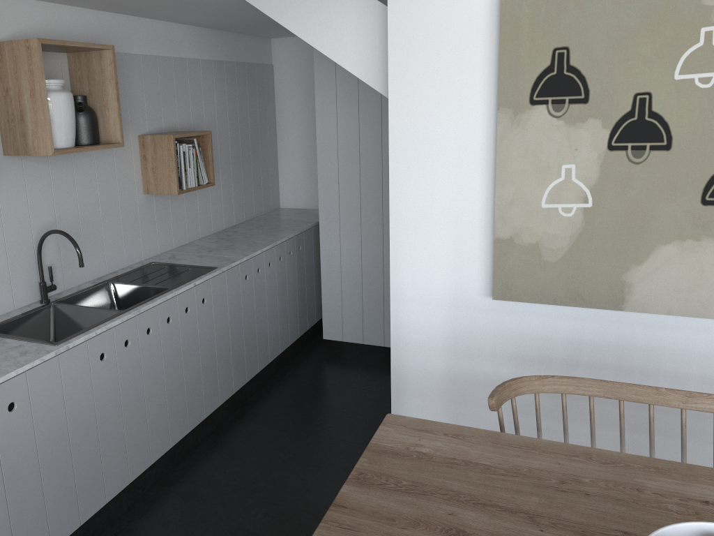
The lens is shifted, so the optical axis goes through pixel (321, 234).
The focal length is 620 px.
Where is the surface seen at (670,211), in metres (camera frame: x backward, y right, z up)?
(-2.28, 1.29, 0.09)

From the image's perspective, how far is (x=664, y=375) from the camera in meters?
2.46

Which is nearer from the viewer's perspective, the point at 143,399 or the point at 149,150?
the point at 143,399

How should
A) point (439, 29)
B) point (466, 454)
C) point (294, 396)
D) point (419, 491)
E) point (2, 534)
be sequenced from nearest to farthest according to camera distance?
point (419, 491) → point (466, 454) → point (2, 534) → point (439, 29) → point (294, 396)

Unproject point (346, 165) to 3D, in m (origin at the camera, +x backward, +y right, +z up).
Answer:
(-4.08, 0.16, 0.46)

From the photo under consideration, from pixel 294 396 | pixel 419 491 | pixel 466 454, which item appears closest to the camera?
pixel 419 491

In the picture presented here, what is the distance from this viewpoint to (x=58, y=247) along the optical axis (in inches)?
121

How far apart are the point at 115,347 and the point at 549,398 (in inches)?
74.4

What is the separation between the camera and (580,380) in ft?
6.04

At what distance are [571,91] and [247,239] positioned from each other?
7.88ft

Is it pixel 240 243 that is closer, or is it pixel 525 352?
pixel 525 352

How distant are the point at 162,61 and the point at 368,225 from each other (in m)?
1.66

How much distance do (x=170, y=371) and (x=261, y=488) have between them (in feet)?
2.33

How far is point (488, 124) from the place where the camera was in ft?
8.27

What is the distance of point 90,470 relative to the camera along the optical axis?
2.56 meters

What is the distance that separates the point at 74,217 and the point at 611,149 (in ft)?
8.24

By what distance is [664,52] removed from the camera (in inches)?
85.9

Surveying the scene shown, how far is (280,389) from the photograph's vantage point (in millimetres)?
3913

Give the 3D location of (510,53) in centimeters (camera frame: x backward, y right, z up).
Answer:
(-238, 73, 70)

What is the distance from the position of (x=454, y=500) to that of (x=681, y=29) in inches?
70.3

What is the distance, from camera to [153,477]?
296 cm

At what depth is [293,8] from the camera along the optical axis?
9.55 ft
